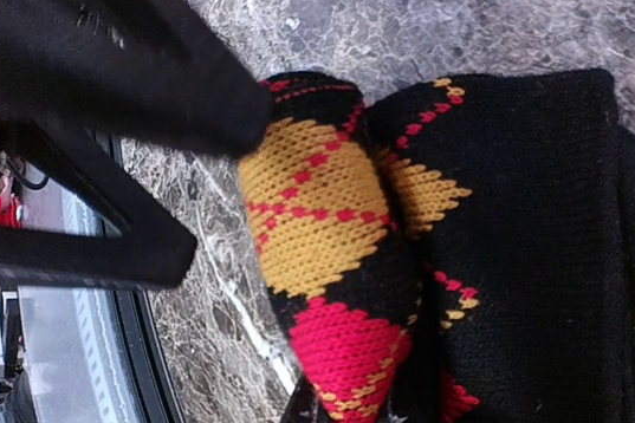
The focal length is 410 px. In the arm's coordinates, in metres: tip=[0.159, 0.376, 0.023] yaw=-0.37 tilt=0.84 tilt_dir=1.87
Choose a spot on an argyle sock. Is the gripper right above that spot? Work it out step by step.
Argyle sock: at (341, 272)
Going straight down, the gripper lands at: (401, 366)
Error right in the image ≈ 0.006 m, after correcting for the viewing angle (in raw pixels, the point is left of the landing spot)
Error up in the image ≈ 0.025 m
Image right, in the arm's axes = (cos(yaw), sin(yaw)) = (cos(-0.37), sin(-0.37)) = (0.932, -0.362)
Image up, in the arm's axes = (-sin(yaw), cos(yaw)) = (0.362, 0.932)
Move = error right × image right + error up × image up = 0.006 × (0.932, -0.362) + 0.025 × (0.362, 0.932) = (0.015, 0.021) m
Goal = tip + move = (0.159, 0.376) + (0.015, 0.021) = (0.174, 0.397) m
Distance to move = √(0.015² + 0.021²) = 0.026 m
Lined up (within 0.02 m)? 0.026 ≥ 0.02, so no
